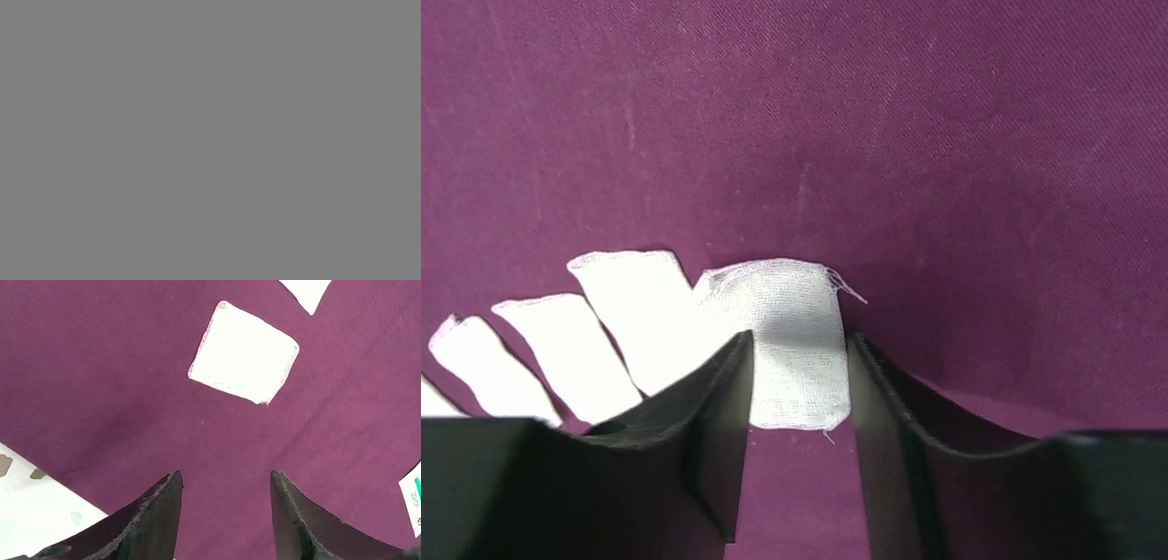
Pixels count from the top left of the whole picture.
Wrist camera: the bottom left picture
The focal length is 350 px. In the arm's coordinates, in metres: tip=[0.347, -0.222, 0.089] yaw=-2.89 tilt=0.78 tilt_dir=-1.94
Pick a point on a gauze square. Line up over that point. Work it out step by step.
Gauze square: pixel (244, 352)
Where the gripper would land: (171, 434)
Error right in the picture ≈ 0.052 m
Error up in the picture ≈ 0.049 m
Picture right, in the arm's axes = (cos(yaw), sin(yaw)) = (cos(-2.89), sin(-2.89)) = (-0.969, -0.249)
Picture up, in the arm's axes = (-sin(yaw), cos(yaw)) = (0.249, -0.969)
Move = error right × picture right + error up × picture up = 0.052 × (-0.969, -0.249) + 0.049 × (0.249, -0.969) = (-0.038, -0.060) m
Target = tip + move = (0.347, -0.222) + (-0.038, -0.060) = (0.309, -0.282) m
Length of the move = √((-0.038)² + (-0.060)²) = 0.071 m
Lined up already (within 0.02 m)? 0.071 ≥ 0.02, so no
